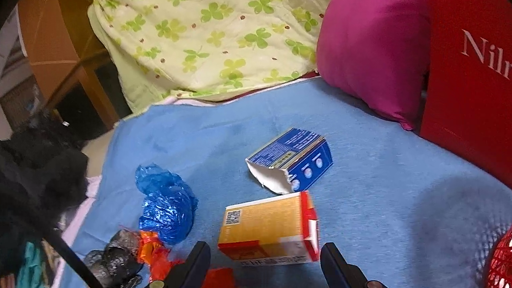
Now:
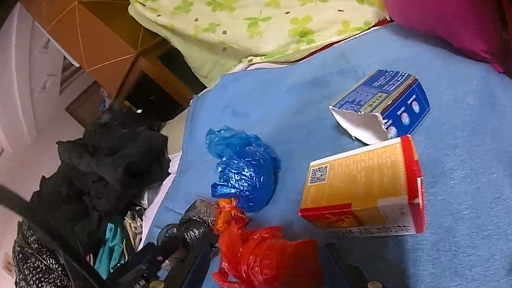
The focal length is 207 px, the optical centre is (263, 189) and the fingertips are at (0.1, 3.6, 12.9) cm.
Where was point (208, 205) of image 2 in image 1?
[132, 236]
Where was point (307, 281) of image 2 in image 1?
out of view
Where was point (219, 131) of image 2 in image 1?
[147, 167]
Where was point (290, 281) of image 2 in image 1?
out of view
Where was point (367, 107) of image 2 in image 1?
[277, 163]
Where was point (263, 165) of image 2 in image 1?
[184, 204]
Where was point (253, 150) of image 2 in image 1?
[176, 189]
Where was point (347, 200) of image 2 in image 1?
[256, 238]
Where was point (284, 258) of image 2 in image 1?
[208, 283]
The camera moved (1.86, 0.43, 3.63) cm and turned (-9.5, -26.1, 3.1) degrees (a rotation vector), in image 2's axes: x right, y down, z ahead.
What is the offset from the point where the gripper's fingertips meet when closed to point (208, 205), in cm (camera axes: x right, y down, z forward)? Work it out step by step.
Match in image 1: (132, 236)
Lens distortion: too large to triangulate
Depth by eye ≈ 27.7 cm
Right of the camera ≈ -7.5 cm
Down from the camera ≈ 2.3 cm
Offset = (right, down, depth) - fingertips = (-7.5, 2.3, 27.7) - (0.1, 3.6, 12.9) = (-7.6, -1.3, 14.8) cm
Is that point where the fingertips would close? no
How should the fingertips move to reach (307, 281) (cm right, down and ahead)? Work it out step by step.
Match in image 1: out of view, so can't triangulate
Depth by eye ≈ 12.7 cm
Right of the camera ≈ 3.0 cm
Down from the camera ≈ 6.2 cm
Offset = (right, down, depth) - fingertips = (3.0, 6.2, 12.7) - (0.1, 3.6, 12.9) = (2.9, 2.6, -0.2) cm
Is that point where the fingertips would close? no
